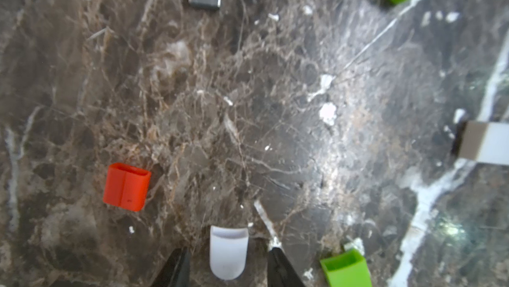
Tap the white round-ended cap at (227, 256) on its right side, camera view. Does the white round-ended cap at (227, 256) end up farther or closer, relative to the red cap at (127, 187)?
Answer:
closer
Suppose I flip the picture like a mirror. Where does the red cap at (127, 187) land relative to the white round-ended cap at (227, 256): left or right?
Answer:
right
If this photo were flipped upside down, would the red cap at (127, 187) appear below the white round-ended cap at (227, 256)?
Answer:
yes
